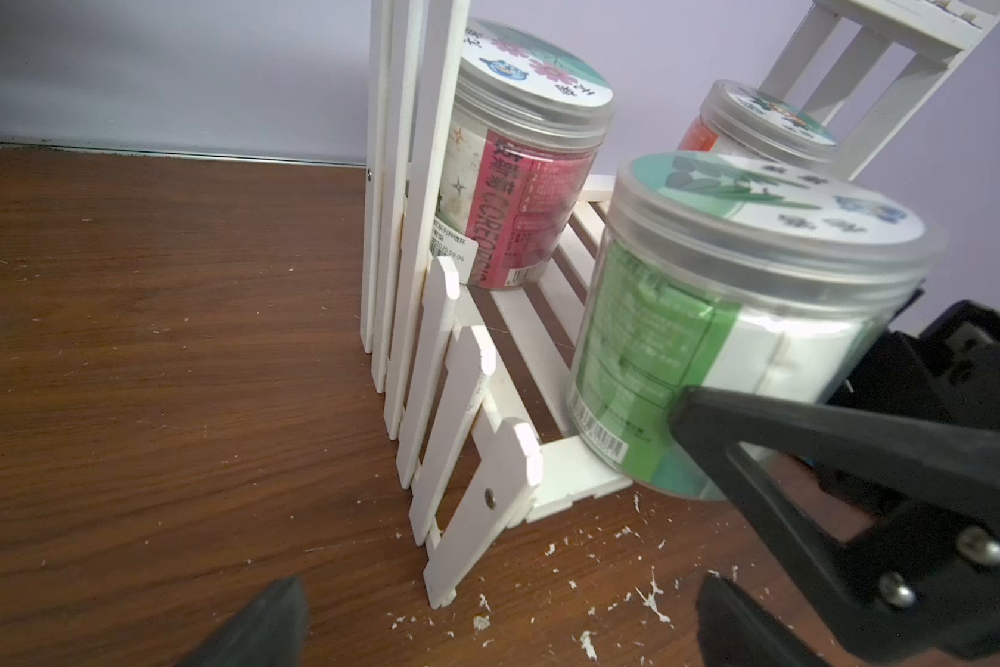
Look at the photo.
From the camera's perspective on the wrist, up or down to point at the seed container located at x=689, y=318?
Options: up | down
up
need to line the fingers up with the seed container located at x=689, y=318, which way, left or right?
Options: left | right
right
How far forward, along the gripper's axis, is the seed container located at x=689, y=318 from the tips of the jaws?
Options: 0.037m | 0.018m
0.037m
